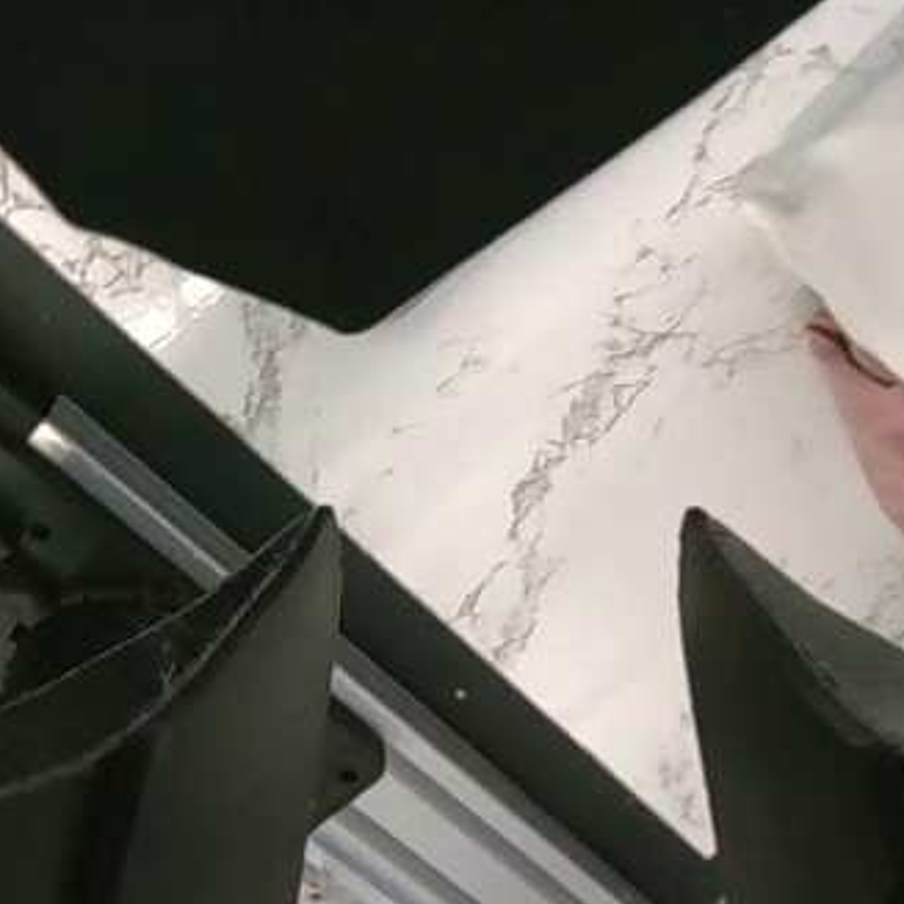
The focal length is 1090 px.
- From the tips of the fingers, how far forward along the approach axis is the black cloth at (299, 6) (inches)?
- 7.7 inches
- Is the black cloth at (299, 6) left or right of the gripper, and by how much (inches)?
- 2.3 inches left
